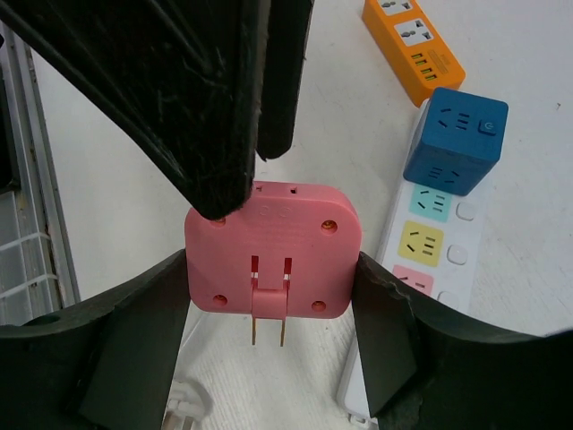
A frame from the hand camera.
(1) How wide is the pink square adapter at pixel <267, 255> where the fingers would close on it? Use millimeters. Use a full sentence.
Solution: A gripper closing on the pink square adapter at pixel <267, 255> needs an opening of about 64 millimeters.
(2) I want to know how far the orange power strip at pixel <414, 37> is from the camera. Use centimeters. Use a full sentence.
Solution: The orange power strip at pixel <414, 37> is at a depth of 38.2 centimeters.
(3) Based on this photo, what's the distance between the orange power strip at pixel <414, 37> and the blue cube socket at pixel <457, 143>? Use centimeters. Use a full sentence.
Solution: From the orange power strip at pixel <414, 37> to the blue cube socket at pixel <457, 143> it is 18.6 centimeters.
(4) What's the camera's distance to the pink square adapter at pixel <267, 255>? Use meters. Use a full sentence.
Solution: Seen from the camera, the pink square adapter at pixel <267, 255> lies at a depth of 0.131 meters.
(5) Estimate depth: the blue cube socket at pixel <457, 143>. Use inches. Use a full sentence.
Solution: The range from the camera to the blue cube socket at pixel <457, 143> is 10.4 inches.
